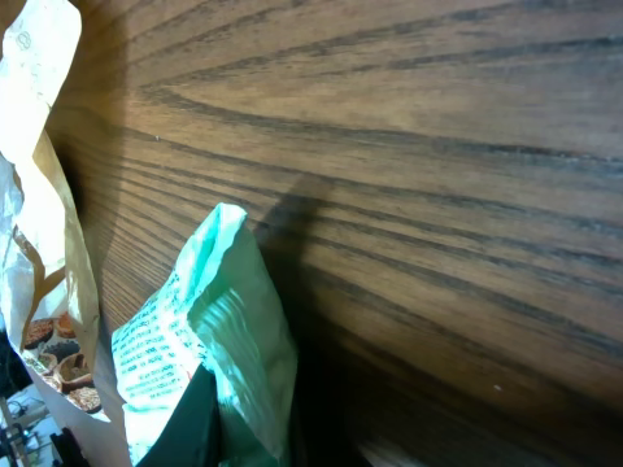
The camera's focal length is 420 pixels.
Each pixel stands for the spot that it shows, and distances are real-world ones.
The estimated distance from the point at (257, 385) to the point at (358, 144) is 5cm.
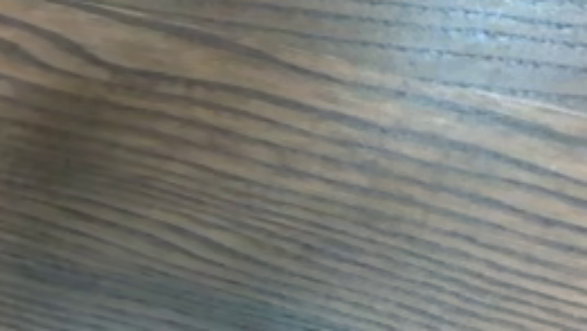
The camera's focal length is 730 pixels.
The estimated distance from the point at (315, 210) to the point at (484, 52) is 6cm.
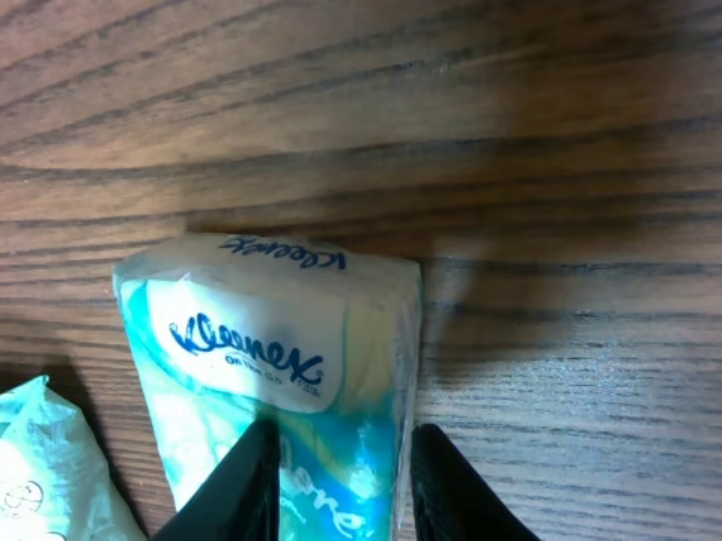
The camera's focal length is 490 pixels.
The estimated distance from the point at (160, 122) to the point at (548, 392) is 9cm.
